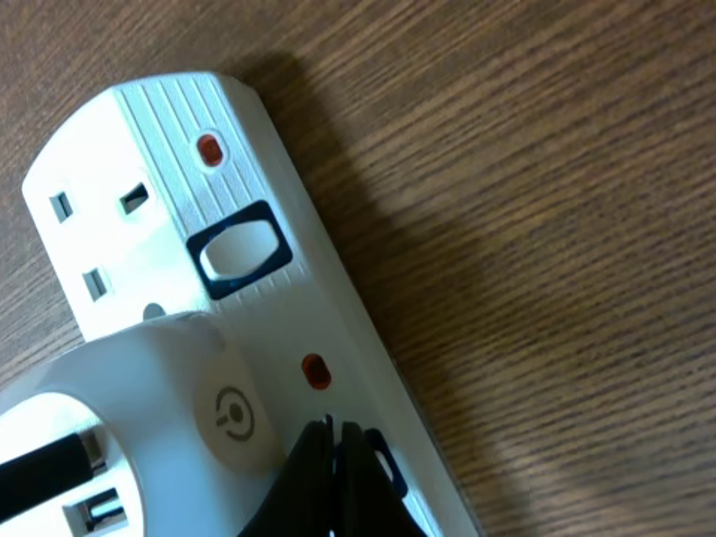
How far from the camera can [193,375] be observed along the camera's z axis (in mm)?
80

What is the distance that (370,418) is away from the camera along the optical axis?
101mm

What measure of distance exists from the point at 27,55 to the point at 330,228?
0.406ft

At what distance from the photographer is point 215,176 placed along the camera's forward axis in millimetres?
107

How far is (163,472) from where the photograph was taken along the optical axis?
0.072 metres

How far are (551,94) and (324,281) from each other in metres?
0.060

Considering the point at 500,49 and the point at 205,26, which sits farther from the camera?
the point at 205,26

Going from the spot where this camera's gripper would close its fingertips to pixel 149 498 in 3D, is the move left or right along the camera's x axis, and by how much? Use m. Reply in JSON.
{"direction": "left", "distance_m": 0.027}

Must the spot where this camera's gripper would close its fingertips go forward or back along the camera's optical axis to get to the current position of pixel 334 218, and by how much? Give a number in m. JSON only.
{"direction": "forward", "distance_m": 0.025}

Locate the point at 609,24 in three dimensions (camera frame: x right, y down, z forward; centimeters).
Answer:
(4.9, -4.7, 9.5)

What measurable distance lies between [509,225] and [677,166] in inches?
1.26

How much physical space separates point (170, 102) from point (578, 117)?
0.088 metres

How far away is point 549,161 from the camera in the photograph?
0.333 ft

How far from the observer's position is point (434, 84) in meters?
0.108

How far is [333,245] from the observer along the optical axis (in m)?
0.118

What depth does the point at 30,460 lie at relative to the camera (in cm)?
6.7

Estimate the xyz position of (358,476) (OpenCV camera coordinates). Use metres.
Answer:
(0.000, 0.030, 0.069)

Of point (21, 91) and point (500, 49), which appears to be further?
point (21, 91)

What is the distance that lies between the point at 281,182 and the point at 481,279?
0.050m

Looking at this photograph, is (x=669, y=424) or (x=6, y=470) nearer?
(x=6, y=470)

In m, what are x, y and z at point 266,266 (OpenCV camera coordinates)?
(-0.020, -0.001, 0.104)

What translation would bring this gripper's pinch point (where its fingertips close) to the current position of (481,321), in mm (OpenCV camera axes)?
(32, -23, 15)

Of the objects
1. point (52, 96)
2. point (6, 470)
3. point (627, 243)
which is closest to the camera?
point (6, 470)

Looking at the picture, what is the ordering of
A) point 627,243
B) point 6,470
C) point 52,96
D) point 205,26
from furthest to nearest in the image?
1. point 52,96
2. point 205,26
3. point 627,243
4. point 6,470

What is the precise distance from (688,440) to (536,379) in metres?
0.029

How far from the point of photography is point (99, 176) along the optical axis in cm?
11.2

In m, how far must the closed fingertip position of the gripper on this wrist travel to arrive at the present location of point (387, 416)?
0.013
